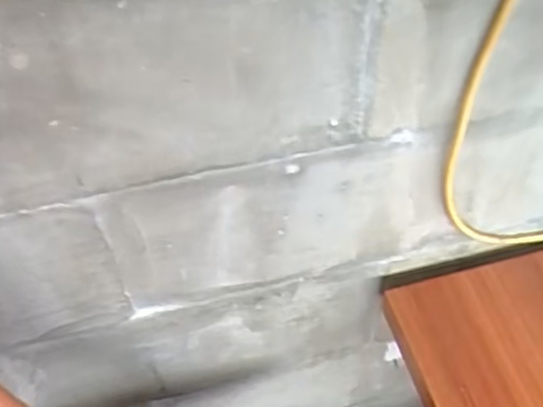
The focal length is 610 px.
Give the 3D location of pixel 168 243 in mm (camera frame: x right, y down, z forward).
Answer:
(-98, 38, 589)

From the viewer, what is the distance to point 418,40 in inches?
19.50

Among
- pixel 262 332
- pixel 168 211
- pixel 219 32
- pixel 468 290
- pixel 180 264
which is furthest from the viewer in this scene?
pixel 262 332

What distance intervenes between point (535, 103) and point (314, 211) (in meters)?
0.244

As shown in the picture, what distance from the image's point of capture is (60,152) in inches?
18.78

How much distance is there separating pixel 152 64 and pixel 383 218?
0.319 m

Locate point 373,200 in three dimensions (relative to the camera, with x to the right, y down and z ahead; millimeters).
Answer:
(105, -3, 627)

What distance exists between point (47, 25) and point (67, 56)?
0.081 ft

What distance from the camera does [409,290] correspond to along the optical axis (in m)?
0.691

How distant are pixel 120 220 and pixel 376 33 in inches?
10.80

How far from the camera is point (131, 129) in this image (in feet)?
1.569

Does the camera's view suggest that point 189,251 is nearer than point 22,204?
No

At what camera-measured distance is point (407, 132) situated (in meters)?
0.568

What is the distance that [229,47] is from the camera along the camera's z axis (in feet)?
1.488

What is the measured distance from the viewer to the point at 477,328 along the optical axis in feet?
2.155

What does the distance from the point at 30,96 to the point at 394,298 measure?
43.2cm

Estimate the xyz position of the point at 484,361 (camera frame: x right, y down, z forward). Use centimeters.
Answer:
(22.5, 16.7, 63.8)

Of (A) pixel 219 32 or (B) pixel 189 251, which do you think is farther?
(B) pixel 189 251

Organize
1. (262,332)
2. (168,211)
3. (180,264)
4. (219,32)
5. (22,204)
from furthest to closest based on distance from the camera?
1. (262,332)
2. (180,264)
3. (168,211)
4. (22,204)
5. (219,32)

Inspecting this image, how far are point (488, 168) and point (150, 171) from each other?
1.176 feet

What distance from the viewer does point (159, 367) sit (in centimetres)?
74.4

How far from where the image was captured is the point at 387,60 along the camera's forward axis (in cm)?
50.1

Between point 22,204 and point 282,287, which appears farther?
point 282,287
